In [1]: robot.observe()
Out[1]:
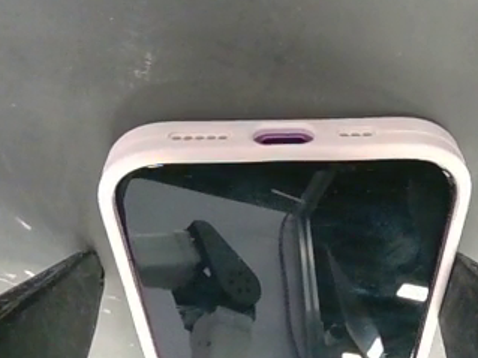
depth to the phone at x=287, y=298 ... 14 cm.
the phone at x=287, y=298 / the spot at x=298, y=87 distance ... 5 cm.
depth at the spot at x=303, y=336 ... 15 cm.
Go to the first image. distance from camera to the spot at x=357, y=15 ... 10 cm.
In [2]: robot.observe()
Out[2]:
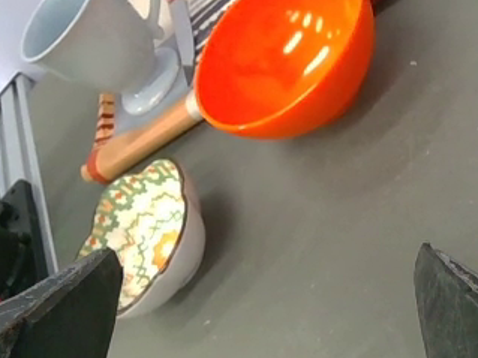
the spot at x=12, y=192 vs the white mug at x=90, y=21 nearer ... The white mug at x=90, y=21.
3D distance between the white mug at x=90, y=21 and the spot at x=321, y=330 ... 26 cm.
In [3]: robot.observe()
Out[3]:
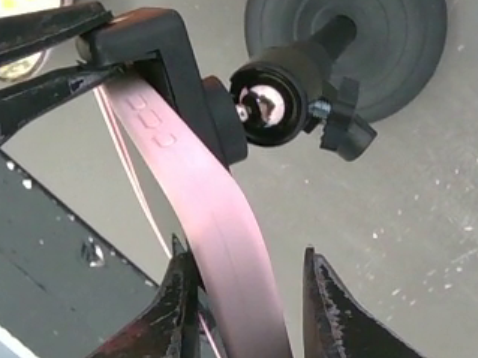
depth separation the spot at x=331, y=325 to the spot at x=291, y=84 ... 8 cm.
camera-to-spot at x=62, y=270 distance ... 43 cm.
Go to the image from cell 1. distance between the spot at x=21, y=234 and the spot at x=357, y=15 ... 10 cm.
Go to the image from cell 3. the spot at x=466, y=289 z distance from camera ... 36 cm.
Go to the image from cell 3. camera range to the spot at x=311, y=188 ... 37 cm.
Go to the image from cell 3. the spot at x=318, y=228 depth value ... 38 cm.
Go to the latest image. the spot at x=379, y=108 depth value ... 33 cm.
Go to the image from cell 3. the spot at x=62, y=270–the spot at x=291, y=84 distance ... 31 cm.
